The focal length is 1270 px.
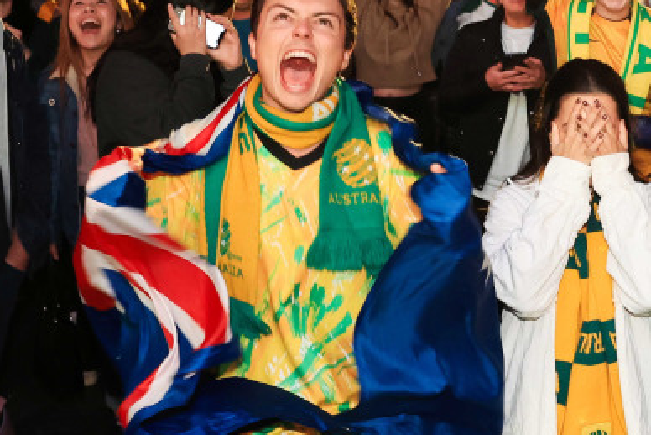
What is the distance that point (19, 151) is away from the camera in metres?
4.48

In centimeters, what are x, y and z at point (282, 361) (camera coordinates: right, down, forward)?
(-10, 35, 311)

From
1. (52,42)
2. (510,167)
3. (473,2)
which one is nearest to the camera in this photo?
(510,167)

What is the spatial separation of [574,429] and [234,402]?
0.93 m

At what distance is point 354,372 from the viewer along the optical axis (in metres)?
3.15

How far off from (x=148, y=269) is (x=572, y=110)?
122cm

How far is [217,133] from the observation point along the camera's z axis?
3217 mm

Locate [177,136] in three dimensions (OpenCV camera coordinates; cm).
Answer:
(-38, -21, 335)

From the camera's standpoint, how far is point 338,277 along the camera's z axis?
3.14 m

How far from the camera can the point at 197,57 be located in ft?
13.8

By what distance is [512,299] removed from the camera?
329 cm

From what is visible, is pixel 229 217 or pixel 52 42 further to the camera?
pixel 52 42

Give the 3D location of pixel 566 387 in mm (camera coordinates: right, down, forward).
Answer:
(639, 450, 3330)

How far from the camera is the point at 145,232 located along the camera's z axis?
3.04m

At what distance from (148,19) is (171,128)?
1.51 feet

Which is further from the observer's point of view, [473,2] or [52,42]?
[473,2]

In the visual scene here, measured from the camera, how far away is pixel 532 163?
355 centimetres

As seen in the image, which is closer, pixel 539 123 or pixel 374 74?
pixel 539 123

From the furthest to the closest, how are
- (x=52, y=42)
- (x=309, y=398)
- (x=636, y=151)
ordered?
(x=52, y=42)
(x=636, y=151)
(x=309, y=398)

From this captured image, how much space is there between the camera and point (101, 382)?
6196 mm

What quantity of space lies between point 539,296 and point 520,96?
2841mm

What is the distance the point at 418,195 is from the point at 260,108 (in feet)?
1.49

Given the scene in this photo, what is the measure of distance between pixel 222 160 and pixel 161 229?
249 millimetres
